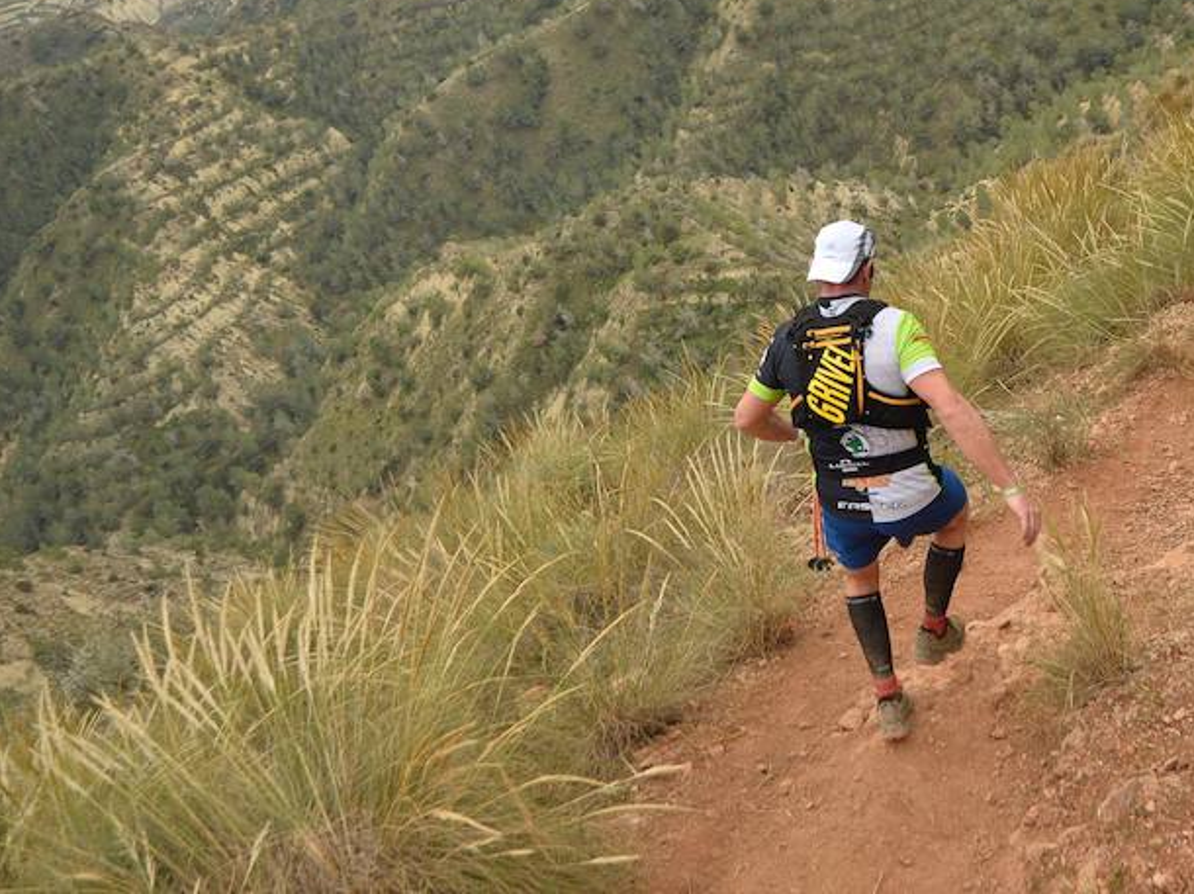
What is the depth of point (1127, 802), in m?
2.865
